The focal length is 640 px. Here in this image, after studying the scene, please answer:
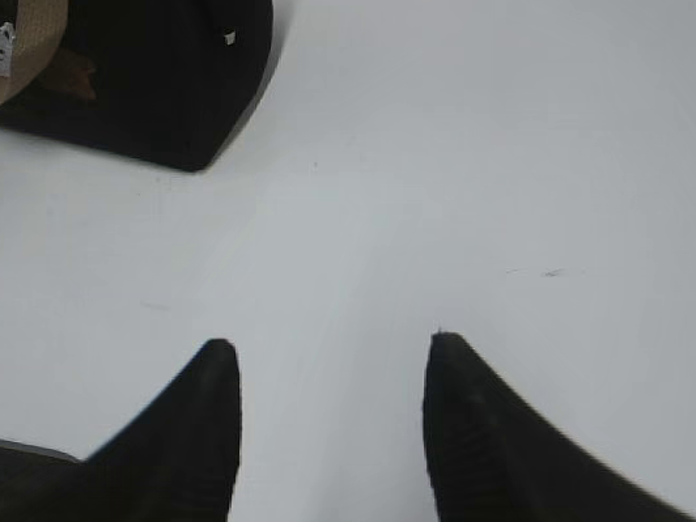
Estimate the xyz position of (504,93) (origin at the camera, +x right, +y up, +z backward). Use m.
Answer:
(0.122, 0.131, -0.504)

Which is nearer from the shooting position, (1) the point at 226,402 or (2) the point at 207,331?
(1) the point at 226,402

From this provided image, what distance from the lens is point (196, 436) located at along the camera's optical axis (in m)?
0.086

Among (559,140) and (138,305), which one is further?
(559,140)

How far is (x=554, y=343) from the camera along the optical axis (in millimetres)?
379

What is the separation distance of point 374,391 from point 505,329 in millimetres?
89

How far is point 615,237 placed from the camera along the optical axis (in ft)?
1.398

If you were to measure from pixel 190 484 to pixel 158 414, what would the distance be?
0.038 ft

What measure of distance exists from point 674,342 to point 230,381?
0.351 m

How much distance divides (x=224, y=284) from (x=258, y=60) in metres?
0.175

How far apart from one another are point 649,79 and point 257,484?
433 millimetres

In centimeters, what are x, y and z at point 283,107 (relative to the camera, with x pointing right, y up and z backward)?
(-4.9, 11.6, -48.4)

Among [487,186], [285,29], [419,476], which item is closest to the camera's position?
[419,476]

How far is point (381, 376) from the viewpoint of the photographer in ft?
1.191

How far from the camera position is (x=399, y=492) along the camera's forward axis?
32.7 centimetres

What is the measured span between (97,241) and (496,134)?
29.0 centimetres

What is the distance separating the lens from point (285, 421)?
0.346 meters

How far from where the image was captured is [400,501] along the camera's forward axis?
0.325 m

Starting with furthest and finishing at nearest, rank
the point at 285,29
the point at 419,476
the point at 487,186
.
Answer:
1. the point at 285,29
2. the point at 487,186
3. the point at 419,476

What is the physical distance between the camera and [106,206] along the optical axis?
42.4cm

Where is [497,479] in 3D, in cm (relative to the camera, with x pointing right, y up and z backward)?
(1.8, -2.7, -8.0)

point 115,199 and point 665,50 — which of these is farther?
point 665,50

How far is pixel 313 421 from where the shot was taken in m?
0.346
